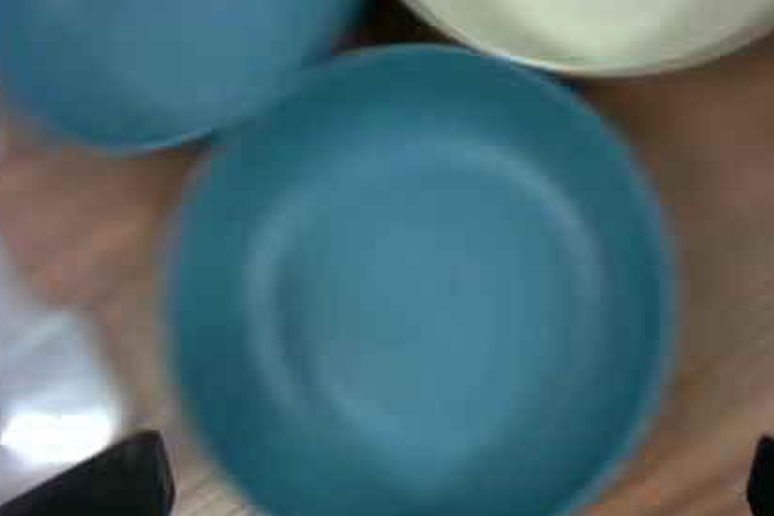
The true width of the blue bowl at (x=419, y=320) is 209 millimeters.
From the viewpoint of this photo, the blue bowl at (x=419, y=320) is 280 millimeters away.
